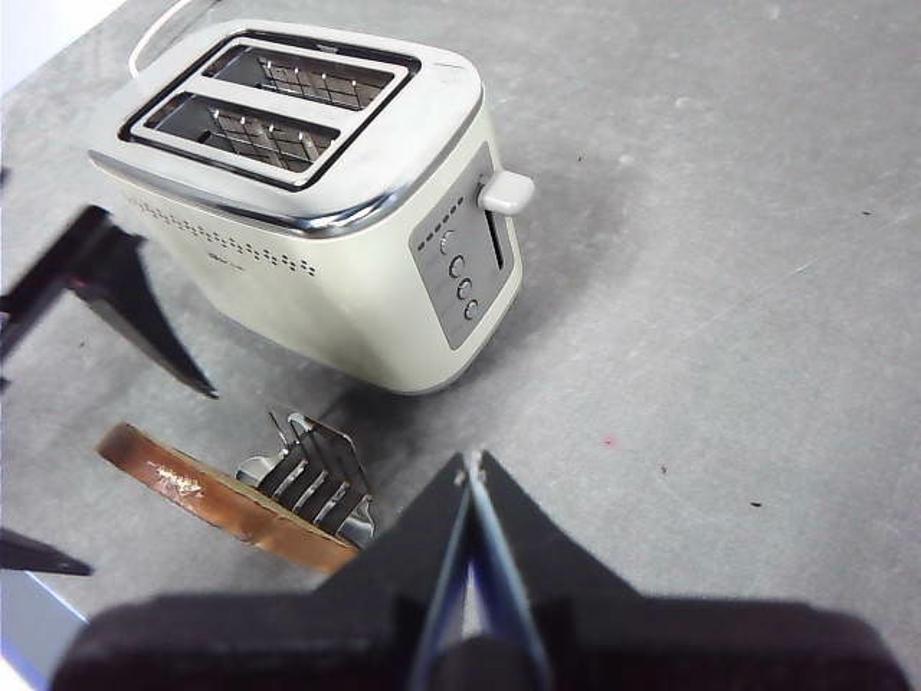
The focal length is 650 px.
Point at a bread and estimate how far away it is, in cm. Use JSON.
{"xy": [215, 497], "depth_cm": 28.0}
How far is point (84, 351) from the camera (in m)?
0.547
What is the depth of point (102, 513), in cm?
45.3
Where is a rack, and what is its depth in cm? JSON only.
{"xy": [310, 467], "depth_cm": 43.5}
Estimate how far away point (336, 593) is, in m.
0.076
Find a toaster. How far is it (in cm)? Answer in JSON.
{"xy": [315, 189], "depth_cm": 32.5}
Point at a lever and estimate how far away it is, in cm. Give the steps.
Pixel: (508, 192)
Opposite edges: (484, 186), (529, 201)
Apparent size = √((529 − 484)² + (201 − 186)²) = 47 px
Actual size ≈ 2.8 cm
Distance from the camera = focal length × actual size ÷ apparent size = 650 × 2.8 ÷ 47 = 38.7 cm
